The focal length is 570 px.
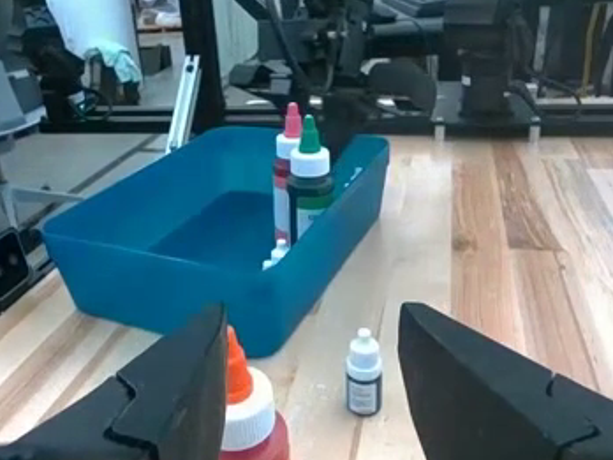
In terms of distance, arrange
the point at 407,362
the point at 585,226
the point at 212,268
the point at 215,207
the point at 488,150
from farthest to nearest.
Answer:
the point at 488,150, the point at 215,207, the point at 585,226, the point at 212,268, the point at 407,362

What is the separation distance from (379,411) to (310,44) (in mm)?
277

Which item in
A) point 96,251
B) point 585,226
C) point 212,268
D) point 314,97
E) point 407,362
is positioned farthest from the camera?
point 585,226

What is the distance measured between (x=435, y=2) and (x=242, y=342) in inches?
20.06

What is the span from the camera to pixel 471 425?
0.080m

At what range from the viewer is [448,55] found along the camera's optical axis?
0.716 metres

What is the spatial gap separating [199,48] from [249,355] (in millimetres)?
504

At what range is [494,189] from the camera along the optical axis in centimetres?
57.1

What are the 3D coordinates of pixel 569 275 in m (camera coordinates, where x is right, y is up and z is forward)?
(0.188, -0.033, 0.428)

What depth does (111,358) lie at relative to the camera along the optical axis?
36.3 cm

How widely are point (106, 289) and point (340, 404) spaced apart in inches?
6.84

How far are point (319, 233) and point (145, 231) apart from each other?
188 millimetres

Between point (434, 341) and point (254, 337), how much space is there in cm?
27.1

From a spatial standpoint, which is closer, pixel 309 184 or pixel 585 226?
pixel 309 184

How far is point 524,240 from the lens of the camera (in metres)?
0.480

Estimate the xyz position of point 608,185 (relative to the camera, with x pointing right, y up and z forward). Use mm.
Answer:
(284, 42, 564)

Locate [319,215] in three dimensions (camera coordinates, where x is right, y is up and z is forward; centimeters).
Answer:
(0.8, 0.9, 38.5)

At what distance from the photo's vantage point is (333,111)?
45.5 centimetres

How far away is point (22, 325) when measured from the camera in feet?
1.308

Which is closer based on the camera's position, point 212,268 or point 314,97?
point 212,268

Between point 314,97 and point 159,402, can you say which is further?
point 314,97

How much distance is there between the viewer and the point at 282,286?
34.2 cm

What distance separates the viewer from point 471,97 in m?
0.704
